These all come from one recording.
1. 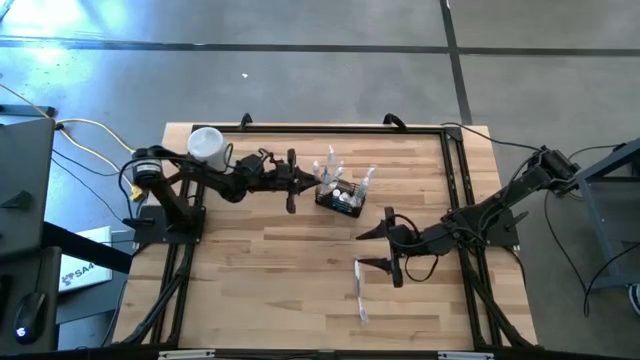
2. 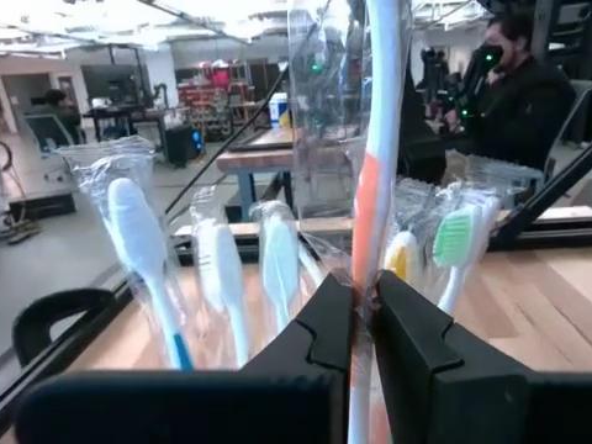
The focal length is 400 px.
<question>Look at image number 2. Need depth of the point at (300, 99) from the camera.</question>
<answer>136 millimeters</answer>
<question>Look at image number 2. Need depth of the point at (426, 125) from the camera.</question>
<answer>527 millimeters</answer>
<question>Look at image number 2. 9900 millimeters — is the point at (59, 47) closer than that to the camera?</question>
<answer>yes</answer>
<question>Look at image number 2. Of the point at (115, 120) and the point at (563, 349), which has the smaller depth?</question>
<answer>the point at (563, 349)</answer>
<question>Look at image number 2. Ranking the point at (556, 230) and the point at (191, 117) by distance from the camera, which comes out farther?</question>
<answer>the point at (191, 117)</answer>
